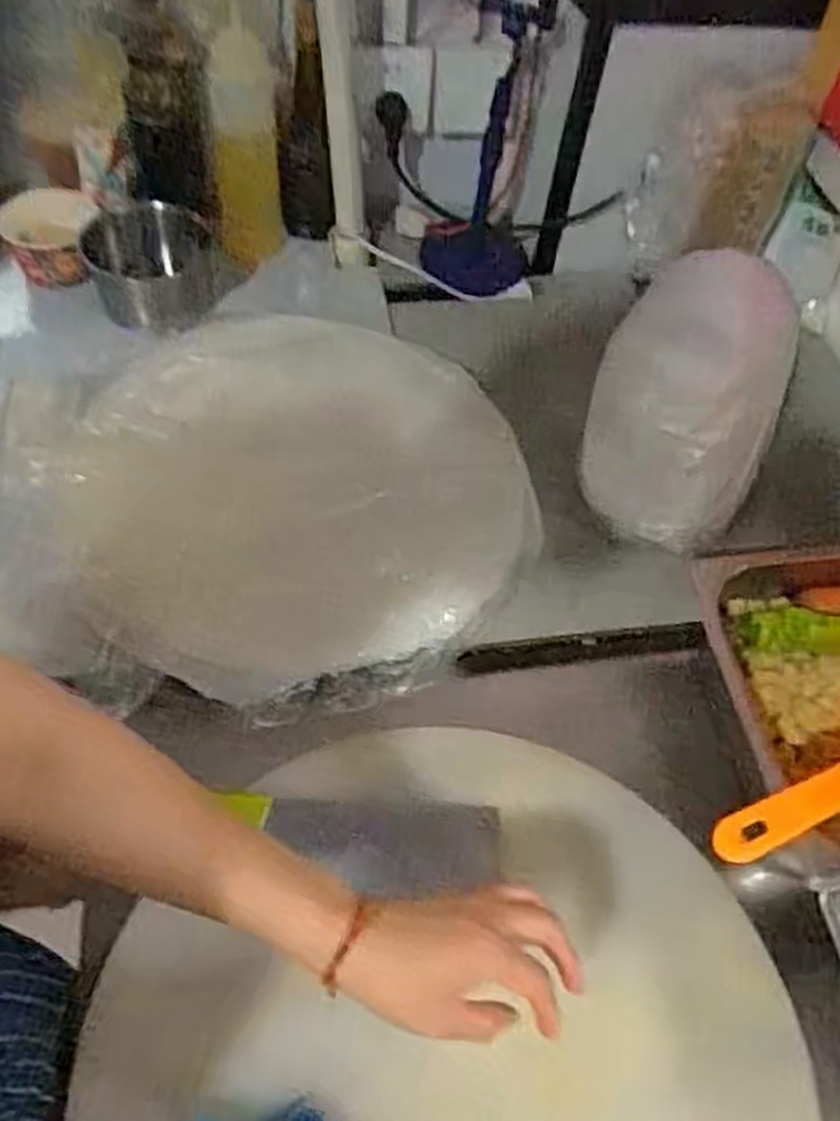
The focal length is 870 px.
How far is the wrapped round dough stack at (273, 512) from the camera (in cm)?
75.1
